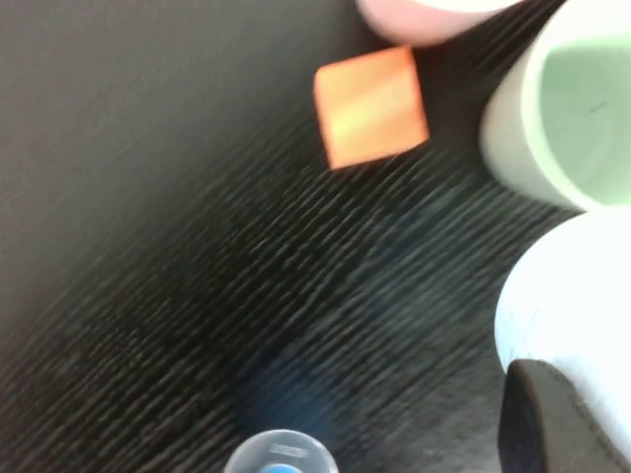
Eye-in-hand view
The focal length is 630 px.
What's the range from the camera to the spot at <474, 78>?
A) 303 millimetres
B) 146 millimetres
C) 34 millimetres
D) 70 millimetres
A

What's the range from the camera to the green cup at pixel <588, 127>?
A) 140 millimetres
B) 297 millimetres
B

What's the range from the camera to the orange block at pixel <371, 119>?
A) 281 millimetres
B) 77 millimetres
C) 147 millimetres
A

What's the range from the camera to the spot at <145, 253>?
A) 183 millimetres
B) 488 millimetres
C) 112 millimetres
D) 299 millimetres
D

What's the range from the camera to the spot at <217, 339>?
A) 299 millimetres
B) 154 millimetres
A

